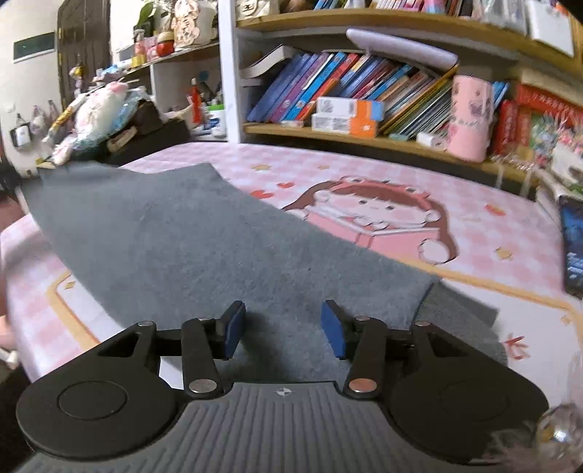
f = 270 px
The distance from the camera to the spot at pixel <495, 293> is 184 millimetres.
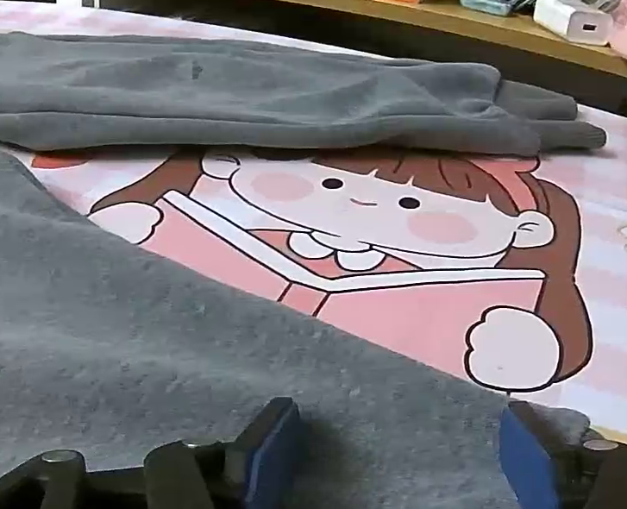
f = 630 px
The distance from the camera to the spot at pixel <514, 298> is 233 millimetres.
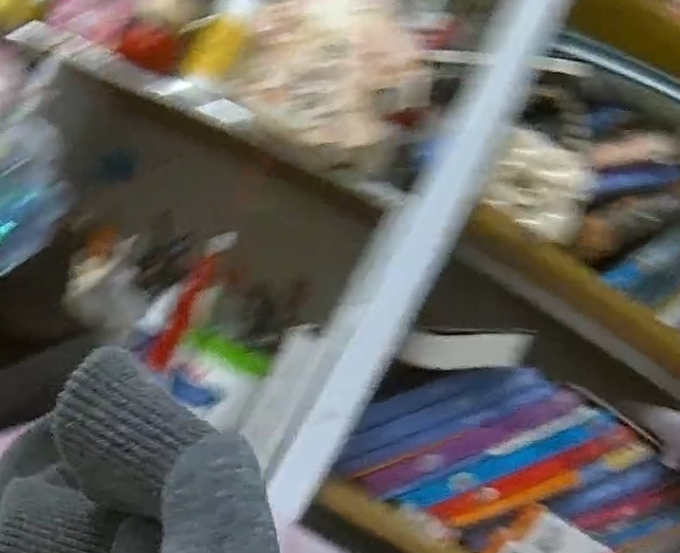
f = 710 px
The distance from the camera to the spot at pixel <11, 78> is 480 millimetres.
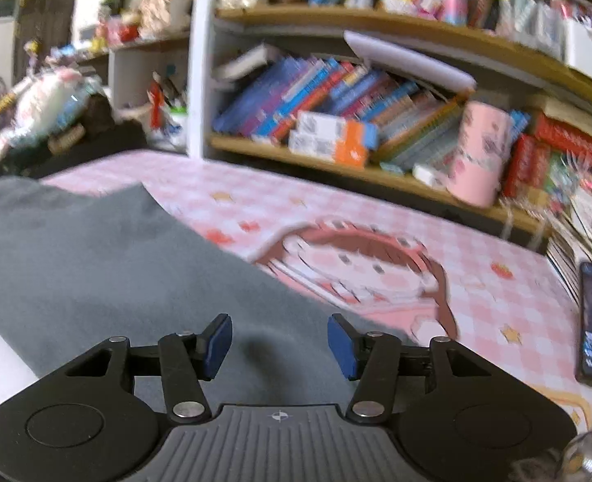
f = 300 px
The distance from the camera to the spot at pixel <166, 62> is 879 millimetres.
